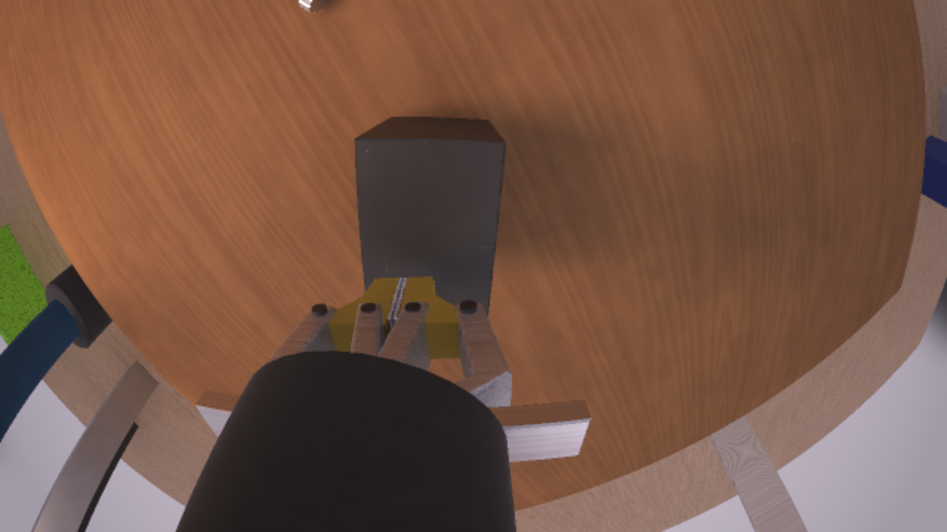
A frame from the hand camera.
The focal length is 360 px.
Operator: Pixel x=185, y=99 is on the left or the right of the end effector?
Options: left | right
Robot: left
Operator: Given the gripper's current pointing direction, how far ahead of the fingertips is the box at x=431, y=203? [cm]
Robot: 1.7 centimeters
Operator: Lining up with the box — what's the left/right and up/down move for the gripper?
Options: right: 0.9 centimeters, down: 2.6 centimeters | right: 0.9 centimeters, up: 2.6 centimeters
Robot: right: 0.9 centimeters, up: 2.6 centimeters
Operator: I need to line up with pixel x=743, y=203. How far sideways?
Options: right: 21.9 centimeters | left: 21.9 centimeters
Robot: right: 21.9 centimeters
Operator: how far left-right is pixel x=712, y=415 relative to the hand
Options: right: 30.9 centimeters | left: 30.9 centimeters
Robot: right: 30.9 centimeters
